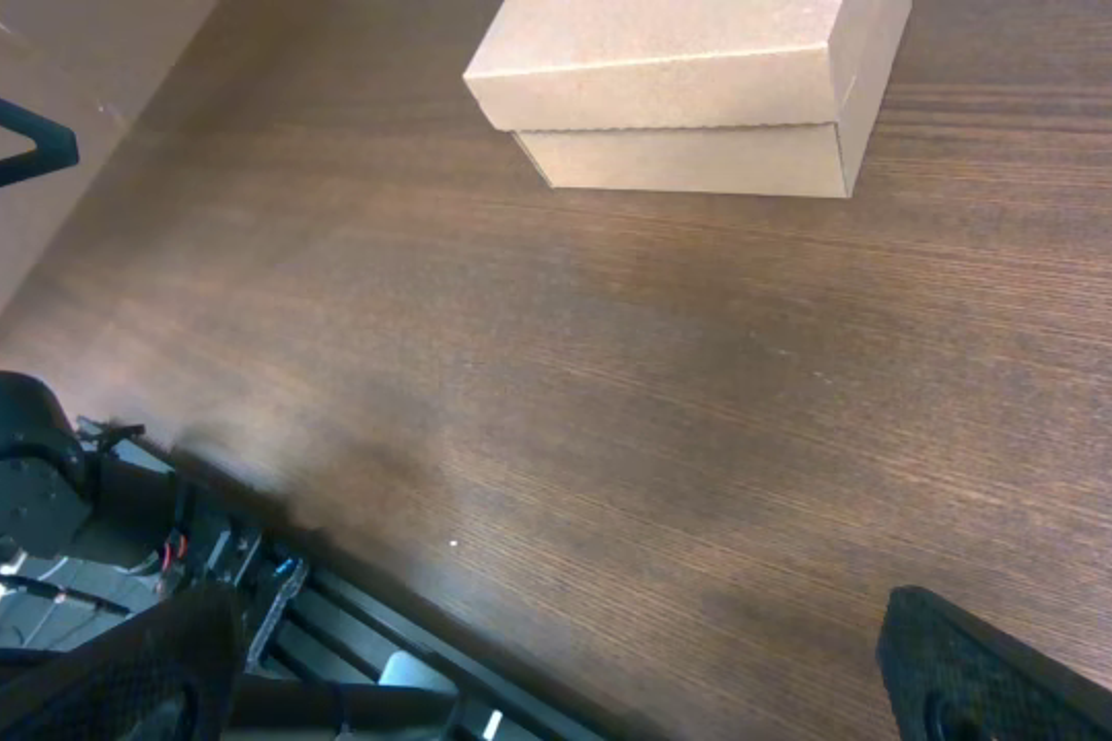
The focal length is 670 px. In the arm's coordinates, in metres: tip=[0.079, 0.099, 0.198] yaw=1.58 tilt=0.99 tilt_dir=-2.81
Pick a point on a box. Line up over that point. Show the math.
Box: at (709, 95)
Where the gripper would land: (799, 681)
Error right in the picture ~ 0.009 m (measured parallel to the ground, though from here the point appears left of the landing spot)
Error up in the picture ~ 0.244 m
Picture right, in the arm's axes = (cos(yaw), sin(yaw)) = (cos(1.58), sin(1.58)) = (-0.009, 1.000)
Picture up, in the arm's axes = (-sin(yaw), cos(yaw)) = (-1.000, -0.009)
Move = error right * picture right + error up * picture up = 0.009 * (-0.009, 1.000) + 0.244 * (-1.000, -0.009) = (-0.244, 0.007) m
New position = tip + move = (0.079, 0.099) + (-0.244, 0.007) = (-0.165, 0.106) m
Length of the move = sqrt((-0.244)**2 + 0.007**2) = 0.244 m
Lined up before the move (within 0.02 m)? 0.244 >= 0.02, so no
